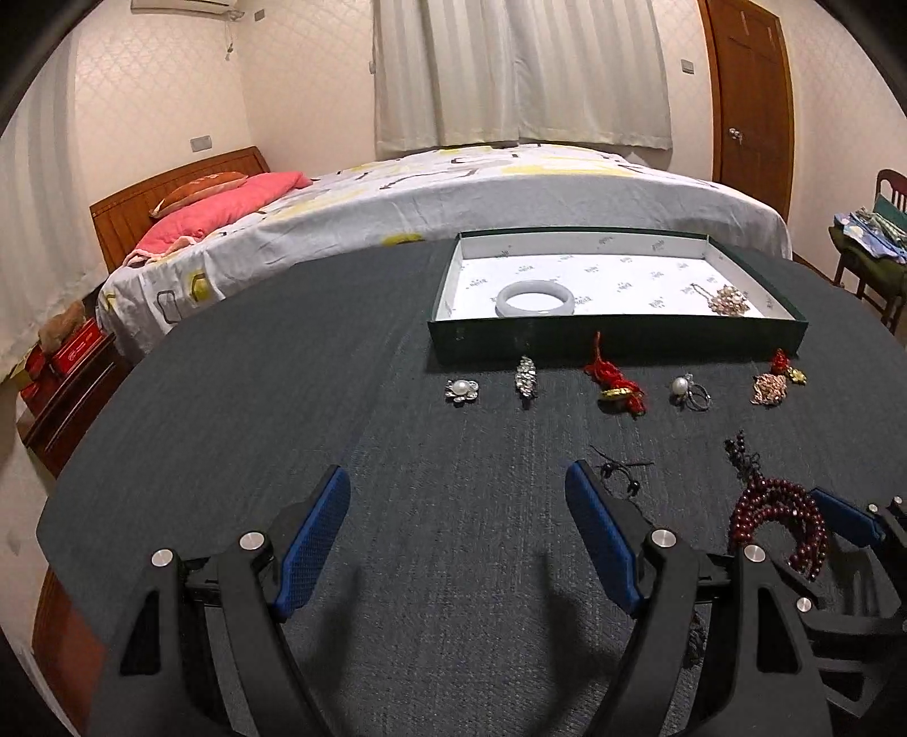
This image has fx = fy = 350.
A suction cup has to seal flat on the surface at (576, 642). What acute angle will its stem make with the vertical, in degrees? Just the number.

0

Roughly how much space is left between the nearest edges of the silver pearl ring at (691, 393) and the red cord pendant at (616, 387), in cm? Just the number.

2.1

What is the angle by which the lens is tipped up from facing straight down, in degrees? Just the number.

53

